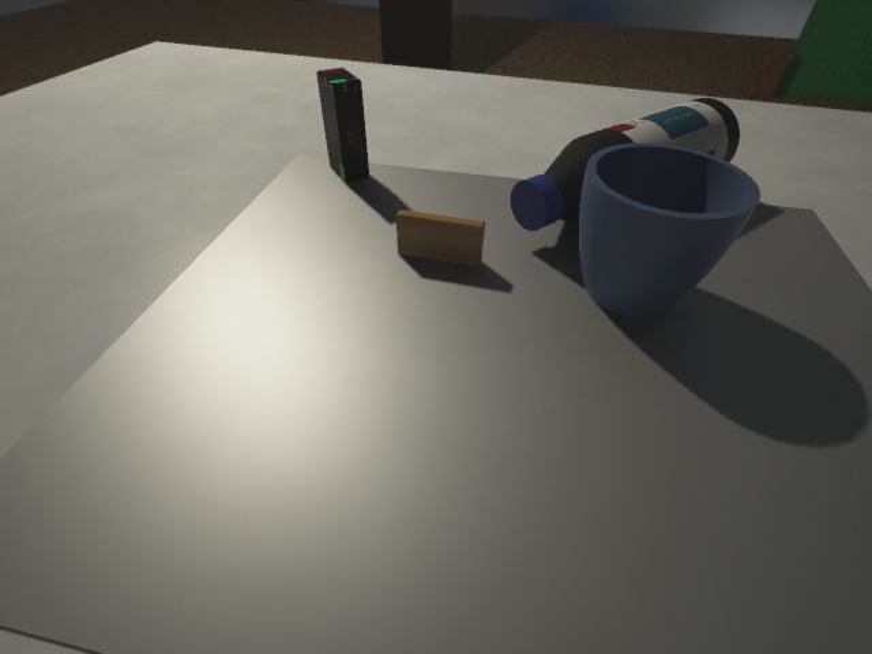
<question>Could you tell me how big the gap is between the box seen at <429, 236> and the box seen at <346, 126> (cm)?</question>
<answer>9 cm</answer>
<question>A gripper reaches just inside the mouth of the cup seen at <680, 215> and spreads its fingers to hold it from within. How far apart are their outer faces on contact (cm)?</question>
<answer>7 cm</answer>
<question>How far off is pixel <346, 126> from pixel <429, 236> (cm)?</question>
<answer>12 cm</answer>
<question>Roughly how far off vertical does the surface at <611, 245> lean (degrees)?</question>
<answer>8 degrees</answer>
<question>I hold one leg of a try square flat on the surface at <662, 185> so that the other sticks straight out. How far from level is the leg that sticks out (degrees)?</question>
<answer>7 degrees</answer>
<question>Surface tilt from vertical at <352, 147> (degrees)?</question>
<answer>0 degrees</answer>
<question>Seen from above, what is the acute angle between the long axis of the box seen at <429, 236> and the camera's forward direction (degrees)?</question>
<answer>76 degrees</answer>
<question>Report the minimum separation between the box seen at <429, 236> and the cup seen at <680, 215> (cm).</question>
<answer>5 cm</answer>
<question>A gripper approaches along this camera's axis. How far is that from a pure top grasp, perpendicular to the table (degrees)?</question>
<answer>47 degrees</answer>
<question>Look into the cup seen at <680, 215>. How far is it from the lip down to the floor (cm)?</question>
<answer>6 cm</answer>
